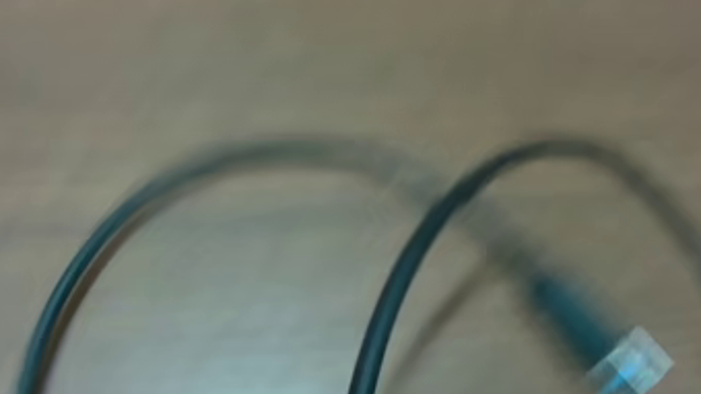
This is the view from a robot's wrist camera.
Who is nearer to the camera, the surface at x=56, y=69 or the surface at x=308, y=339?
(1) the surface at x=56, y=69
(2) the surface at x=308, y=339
2
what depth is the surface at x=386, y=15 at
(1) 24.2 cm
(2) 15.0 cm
1
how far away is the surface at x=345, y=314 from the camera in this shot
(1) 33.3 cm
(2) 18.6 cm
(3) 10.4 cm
2
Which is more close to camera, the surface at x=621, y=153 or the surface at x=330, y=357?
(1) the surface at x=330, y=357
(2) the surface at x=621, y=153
1
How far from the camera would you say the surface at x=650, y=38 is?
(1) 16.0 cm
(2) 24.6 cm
2
